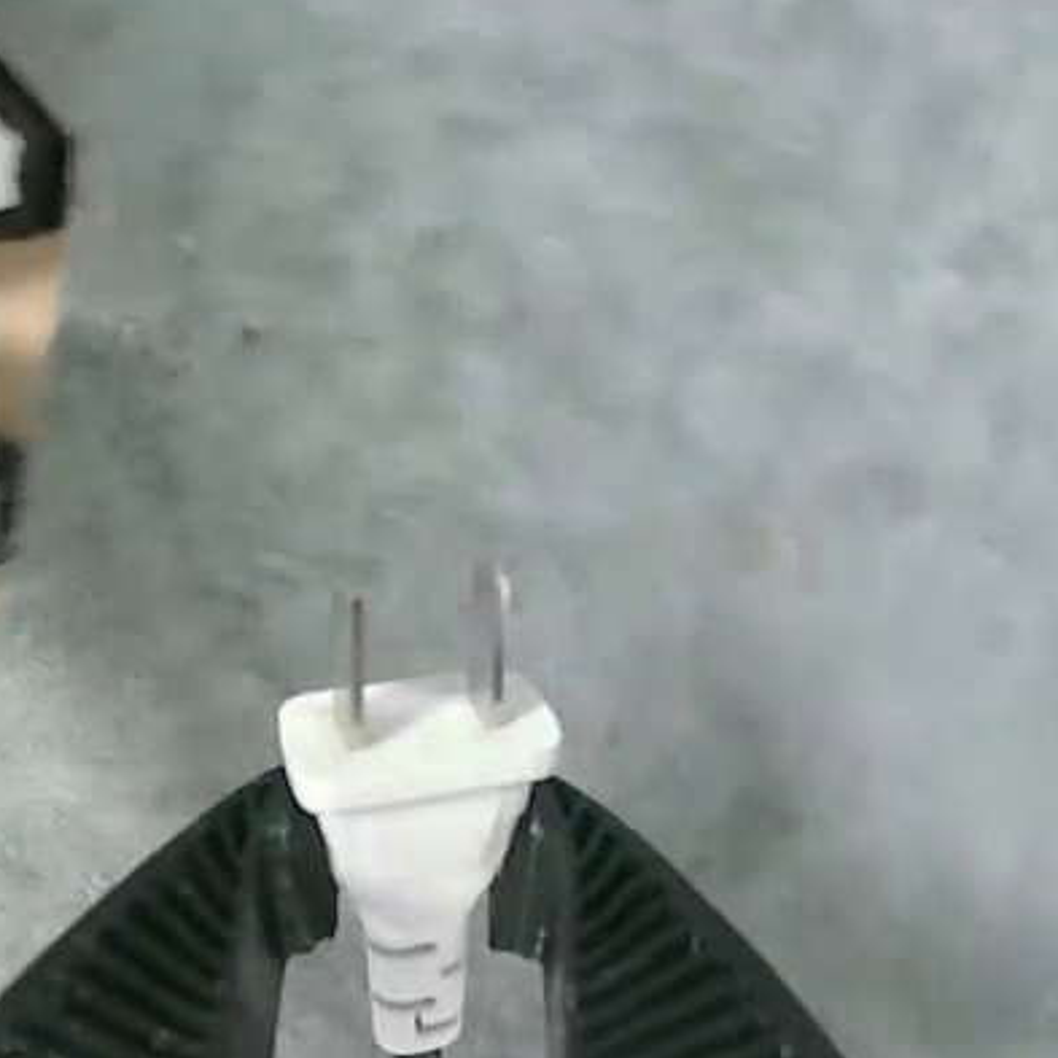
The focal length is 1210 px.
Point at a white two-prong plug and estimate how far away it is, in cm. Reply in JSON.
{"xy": [413, 773], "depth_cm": 11.7}
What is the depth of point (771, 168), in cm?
14.6
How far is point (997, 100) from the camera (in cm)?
13.6
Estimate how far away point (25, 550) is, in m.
0.21
